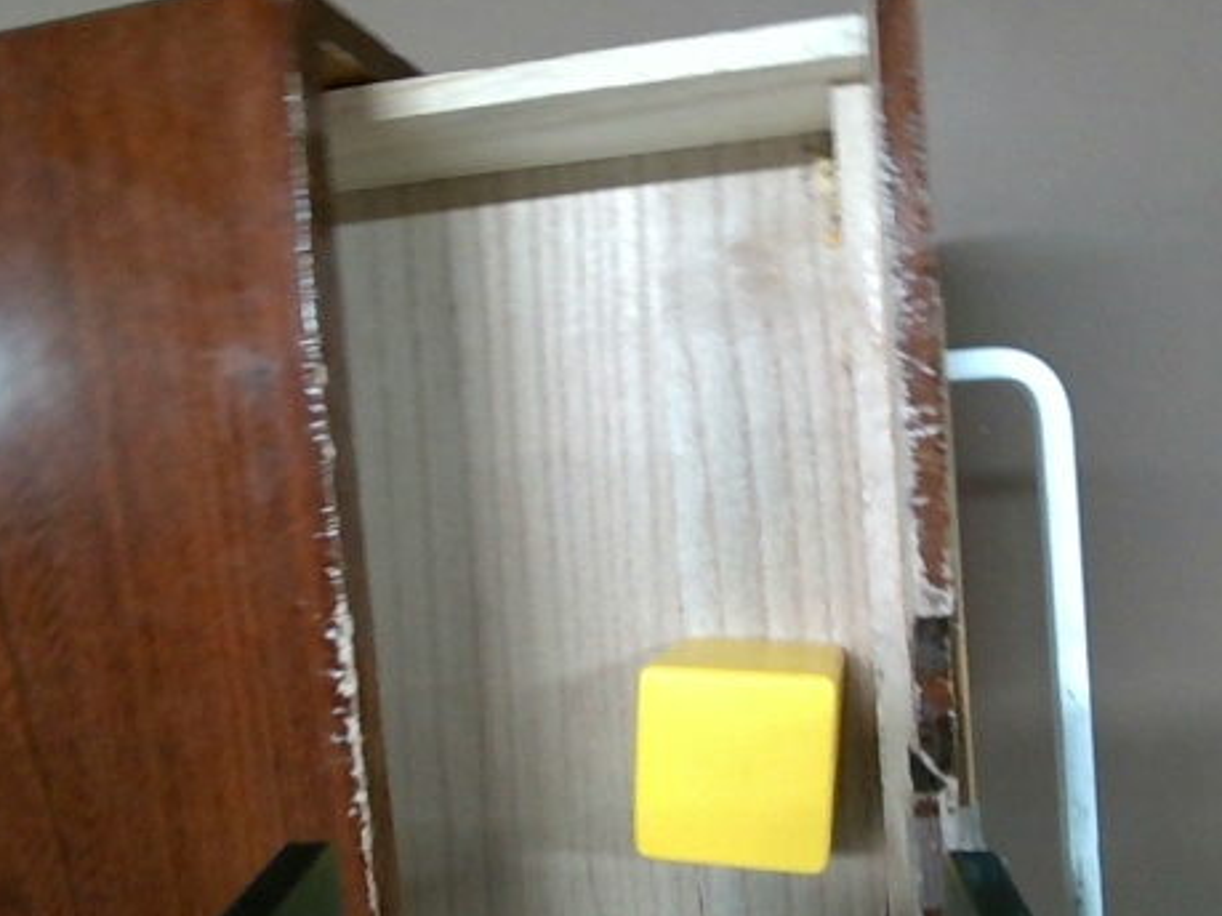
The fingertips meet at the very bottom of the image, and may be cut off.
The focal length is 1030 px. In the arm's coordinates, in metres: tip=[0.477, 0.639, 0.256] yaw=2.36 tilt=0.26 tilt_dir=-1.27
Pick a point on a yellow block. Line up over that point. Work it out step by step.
Yellow block: pixel (738, 752)
Going straight down, the gripper lands at: (757, 745)
Gap right in the picture ~ -0.005 m
Gap up in the picture ~ -0.002 m
Picture right, in the arm's axes = (cos(yaw), sin(yaw)) = (cos(2.36), sin(2.36)) = (-0.710, 0.704)
Picture up, in the arm's axes = (-sin(yaw), cos(yaw)) = (-0.704, -0.710)
Move = gap right * picture right + gap up * picture up = -0.005 * (-0.710, 0.704) + (-0.002) * (-0.704, -0.710) = (0.005, -0.002) m
New position = tip + move = (0.477, 0.639) + (0.005, -0.002) = (0.482, 0.637) m
Length of the move = sqrt(0.005**2 + (-0.002)**2) = 0.005 m
Lined up before the move (within 0.02 m)? 0.005 < 0.02, so yes
